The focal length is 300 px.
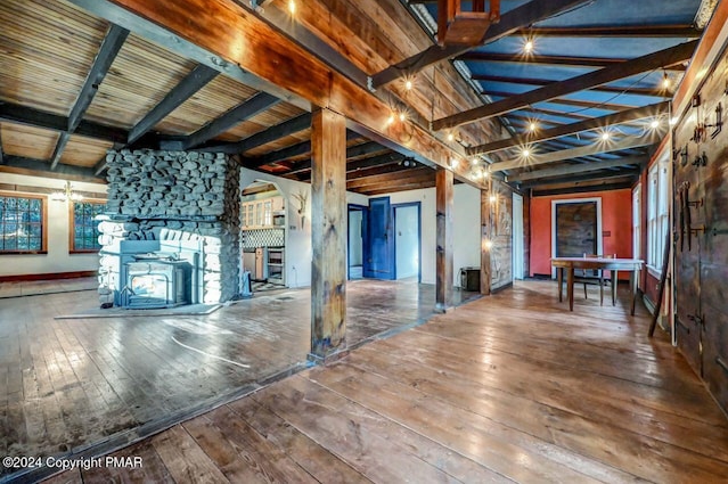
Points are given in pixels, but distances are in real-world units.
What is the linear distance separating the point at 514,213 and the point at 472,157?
12.7ft

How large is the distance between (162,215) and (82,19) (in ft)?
10.7

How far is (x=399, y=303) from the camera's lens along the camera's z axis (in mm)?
5087

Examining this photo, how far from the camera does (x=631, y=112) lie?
340cm

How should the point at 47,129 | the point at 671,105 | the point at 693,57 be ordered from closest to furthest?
the point at 693,57, the point at 671,105, the point at 47,129

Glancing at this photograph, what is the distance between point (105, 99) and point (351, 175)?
14.8ft

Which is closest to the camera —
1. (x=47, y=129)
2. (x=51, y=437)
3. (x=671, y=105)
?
(x=51, y=437)

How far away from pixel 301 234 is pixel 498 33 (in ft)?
18.8

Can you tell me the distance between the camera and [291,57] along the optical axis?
217 cm

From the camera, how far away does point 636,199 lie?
21.7 feet

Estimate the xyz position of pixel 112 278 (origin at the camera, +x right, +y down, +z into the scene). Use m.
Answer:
(-4.11, 0.59, 4.87)

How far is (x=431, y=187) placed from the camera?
25.1 feet

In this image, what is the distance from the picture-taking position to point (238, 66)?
1848 mm

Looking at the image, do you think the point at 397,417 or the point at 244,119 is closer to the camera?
the point at 397,417

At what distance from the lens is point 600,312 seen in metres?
4.32

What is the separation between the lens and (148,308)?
468 cm

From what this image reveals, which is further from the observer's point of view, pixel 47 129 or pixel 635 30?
pixel 47 129

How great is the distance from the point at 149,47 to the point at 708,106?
4.28 m

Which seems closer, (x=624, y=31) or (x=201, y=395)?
(x=201, y=395)

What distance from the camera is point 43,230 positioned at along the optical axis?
7.61m

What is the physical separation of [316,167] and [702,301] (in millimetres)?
3042

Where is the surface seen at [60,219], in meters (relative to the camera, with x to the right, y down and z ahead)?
(-7.96, -0.60, 7.83)

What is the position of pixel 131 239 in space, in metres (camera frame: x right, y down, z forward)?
(-3.83, -0.04, 4.91)
